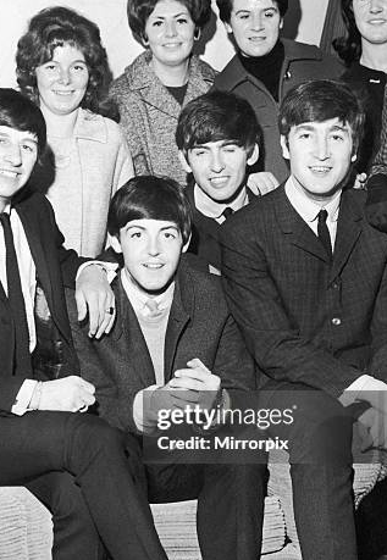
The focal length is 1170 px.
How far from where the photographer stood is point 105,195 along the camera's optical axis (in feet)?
12.1

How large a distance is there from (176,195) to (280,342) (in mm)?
482

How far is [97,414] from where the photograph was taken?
3019mm

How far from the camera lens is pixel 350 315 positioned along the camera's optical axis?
10.4 ft

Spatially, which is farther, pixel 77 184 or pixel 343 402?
pixel 77 184

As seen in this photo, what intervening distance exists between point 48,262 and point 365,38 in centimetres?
138

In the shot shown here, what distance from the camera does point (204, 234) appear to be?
3443mm

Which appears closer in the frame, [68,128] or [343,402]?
[343,402]

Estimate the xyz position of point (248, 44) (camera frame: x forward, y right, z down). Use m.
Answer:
(3.78, 0.18, -0.76)

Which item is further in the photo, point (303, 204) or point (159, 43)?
point (159, 43)

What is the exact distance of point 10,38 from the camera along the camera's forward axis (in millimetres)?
3982

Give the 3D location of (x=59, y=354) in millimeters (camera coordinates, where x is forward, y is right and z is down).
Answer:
(3000, -345, 192)

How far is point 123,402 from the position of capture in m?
3.03

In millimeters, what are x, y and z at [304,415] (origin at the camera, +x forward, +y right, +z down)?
(2994, 285, 348)

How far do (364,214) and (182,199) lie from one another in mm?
507

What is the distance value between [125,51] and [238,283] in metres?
1.29

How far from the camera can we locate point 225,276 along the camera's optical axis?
3.22 metres

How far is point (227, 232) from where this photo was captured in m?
3.21

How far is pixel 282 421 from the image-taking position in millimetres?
3023

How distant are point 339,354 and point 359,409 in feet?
0.65

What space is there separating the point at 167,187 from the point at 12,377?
2.33 feet
